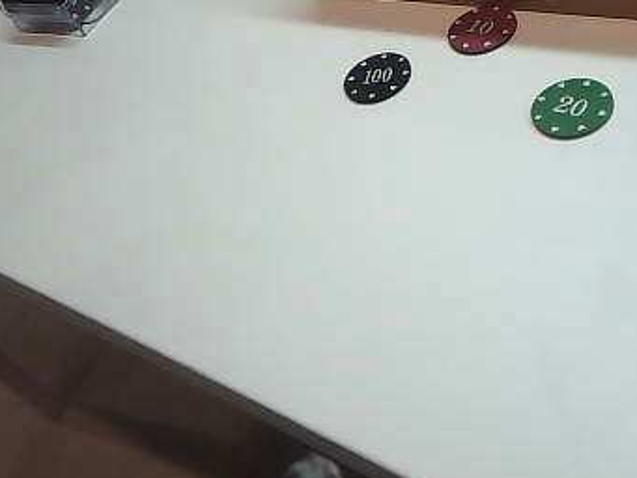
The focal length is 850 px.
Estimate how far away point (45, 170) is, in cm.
50.6
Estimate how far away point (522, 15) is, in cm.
46.2
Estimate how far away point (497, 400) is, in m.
0.31
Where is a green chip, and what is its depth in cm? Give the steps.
Location: (570, 109)
Opposite edges: (531, 109), (613, 109)
Span in pixels = 613 - 531 = 82 px
True span ≈ 3.8 cm
Depth = focal length × true span / span in pixels = 850 × 3.8 / 82 = 39.4 cm
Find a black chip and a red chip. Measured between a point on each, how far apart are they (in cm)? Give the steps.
Black chip: at (378, 77), depth ≈ 46.4 cm
Red chip: at (486, 27), depth ≈ 46.3 cm
Offset across the image ≈ 6.5 cm
Depth offset = 46.4 - 46.3 = 0.1 cm
Straight-line distance = √(offset across the image² + depth offset²) = √(6.5² + 0.1²) = 6.5 cm
